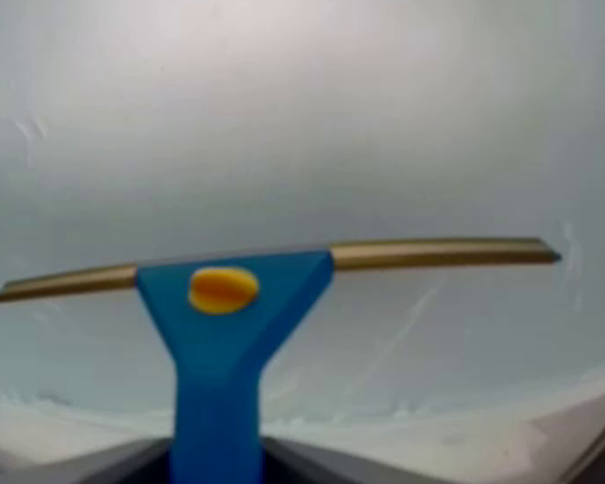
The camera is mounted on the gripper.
<question>How much distance separates the camera from the spot at column 49, row 152?
1. 0.229m
2. 0.105m
3. 1.084m
4. 0.499m</question>
<answer>2.</answer>
<question>What's the as-the-crow-flies distance from the spot at column 143, row 252 to the spot at column 34, row 145?
1. 0.395m
2. 0.091m
3. 0.189m</question>
<answer>2.</answer>
<question>Distance from the spot at column 223, row 386 to the spot at column 49, row 152?
1. 0.153m
2. 0.682m
3. 0.322m</question>
<answer>1.</answer>
<question>Depth reading at the spot at column 430, row 193?
1. 0.142m
2. 0.273m</question>
<answer>1.</answer>
<question>Tell me how far into the scene the spot at column 248, row 336 sits, measured from the camera.
1. 0.294m
2. 0.092m
3. 0.052m
4. 0.165m</question>
<answer>2.</answer>
<question>The spot at column 291, row 216 closer than 0.3m to the lens?
1. No
2. Yes</question>
<answer>2.</answer>
<question>Please give distance of the spot at column 248, row 336 from the spot at column 430, row 193.
1. 0.032m
2. 0.114m
3. 0.017m
4. 0.060m</question>
<answer>2.</answer>
